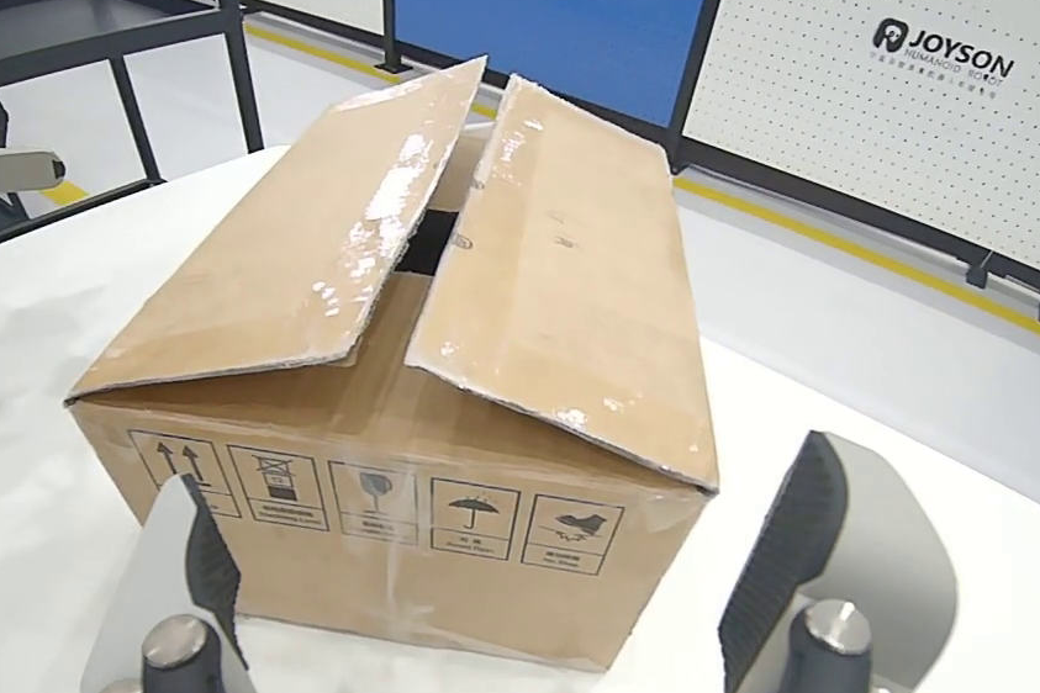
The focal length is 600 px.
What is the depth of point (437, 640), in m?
0.32
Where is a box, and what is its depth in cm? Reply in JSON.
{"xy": [442, 327], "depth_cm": 21.2}
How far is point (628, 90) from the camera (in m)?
2.36
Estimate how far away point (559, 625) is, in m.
0.29
